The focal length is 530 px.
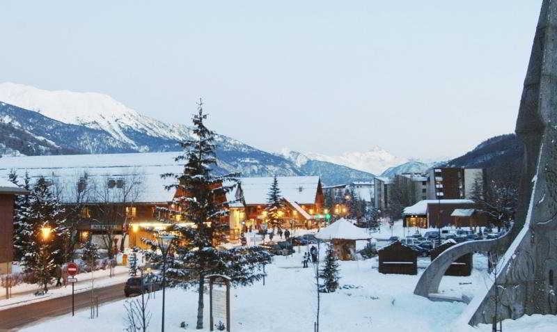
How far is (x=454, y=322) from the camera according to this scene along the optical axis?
18.3 meters

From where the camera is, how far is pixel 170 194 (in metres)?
57.9

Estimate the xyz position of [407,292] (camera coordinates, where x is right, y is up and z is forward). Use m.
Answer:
(6.61, -6.49, 27.19)

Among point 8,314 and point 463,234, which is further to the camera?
point 463,234

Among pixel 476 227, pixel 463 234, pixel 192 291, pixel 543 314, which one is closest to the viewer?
pixel 543 314

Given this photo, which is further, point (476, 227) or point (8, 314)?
point (476, 227)

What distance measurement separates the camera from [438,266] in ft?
81.5

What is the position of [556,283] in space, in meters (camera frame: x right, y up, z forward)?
(10.34, -4.37, 19.75)

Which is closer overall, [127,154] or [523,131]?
[523,131]

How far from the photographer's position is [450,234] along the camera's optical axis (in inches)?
2478

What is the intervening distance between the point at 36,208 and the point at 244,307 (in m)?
17.4

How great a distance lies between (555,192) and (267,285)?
17.1 meters

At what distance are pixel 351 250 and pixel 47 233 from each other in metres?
23.2

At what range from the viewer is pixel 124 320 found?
69.5 feet

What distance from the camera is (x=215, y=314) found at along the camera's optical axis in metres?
20.5

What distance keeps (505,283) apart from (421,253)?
1054 inches

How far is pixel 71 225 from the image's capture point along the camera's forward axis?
5275 cm

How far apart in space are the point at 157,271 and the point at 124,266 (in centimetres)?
1081

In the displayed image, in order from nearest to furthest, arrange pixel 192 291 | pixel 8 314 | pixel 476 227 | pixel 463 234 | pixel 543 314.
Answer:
pixel 543 314
pixel 8 314
pixel 192 291
pixel 463 234
pixel 476 227

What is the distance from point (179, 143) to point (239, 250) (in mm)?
5007

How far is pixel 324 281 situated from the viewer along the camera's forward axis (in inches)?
1137

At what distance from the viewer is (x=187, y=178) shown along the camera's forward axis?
830 inches

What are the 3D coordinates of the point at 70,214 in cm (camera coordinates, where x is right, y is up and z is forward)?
(-2064, -477, 5275)
